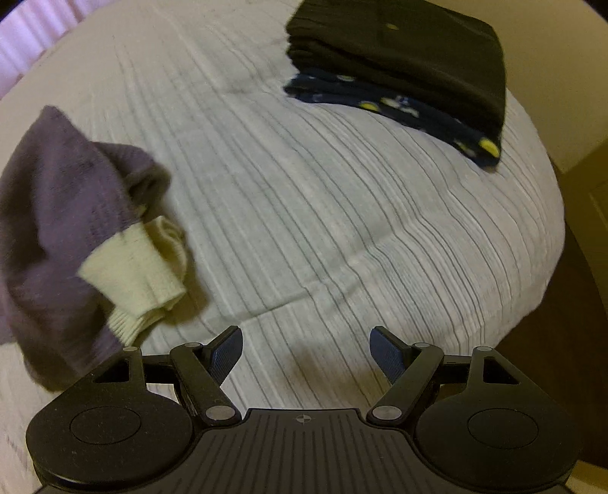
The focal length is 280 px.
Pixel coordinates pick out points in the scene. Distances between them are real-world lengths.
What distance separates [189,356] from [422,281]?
0.840ft

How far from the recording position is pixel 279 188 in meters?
0.309

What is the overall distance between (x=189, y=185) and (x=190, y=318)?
16.2 cm

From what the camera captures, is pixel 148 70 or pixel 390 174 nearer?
pixel 390 174

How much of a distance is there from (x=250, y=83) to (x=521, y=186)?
1.356 ft

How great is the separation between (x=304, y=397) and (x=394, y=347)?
0.194 m

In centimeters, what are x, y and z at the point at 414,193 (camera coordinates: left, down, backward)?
(-11.8, -8.0, -30.1)

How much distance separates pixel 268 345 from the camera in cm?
27.8

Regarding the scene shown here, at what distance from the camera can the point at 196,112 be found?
0.344 metres

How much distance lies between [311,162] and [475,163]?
0.212 m

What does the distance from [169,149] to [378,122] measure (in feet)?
0.918

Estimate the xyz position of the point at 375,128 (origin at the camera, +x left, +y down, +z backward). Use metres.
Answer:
(-0.079, -0.166, -0.312)

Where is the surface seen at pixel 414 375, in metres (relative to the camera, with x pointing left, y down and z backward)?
(-0.031, 0.033, -0.075)

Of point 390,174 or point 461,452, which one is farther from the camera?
point 390,174

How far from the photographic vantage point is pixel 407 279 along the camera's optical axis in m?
0.287

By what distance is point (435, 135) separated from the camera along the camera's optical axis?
303 millimetres

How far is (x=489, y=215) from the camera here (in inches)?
11.47

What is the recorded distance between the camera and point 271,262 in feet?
0.963

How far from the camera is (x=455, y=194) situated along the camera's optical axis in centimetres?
29.9

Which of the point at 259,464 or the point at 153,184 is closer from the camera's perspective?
the point at 259,464

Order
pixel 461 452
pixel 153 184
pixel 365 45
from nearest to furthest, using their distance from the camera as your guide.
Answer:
pixel 461 452 → pixel 365 45 → pixel 153 184

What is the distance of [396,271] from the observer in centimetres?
29.0

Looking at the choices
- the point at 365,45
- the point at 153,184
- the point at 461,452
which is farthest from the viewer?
the point at 153,184
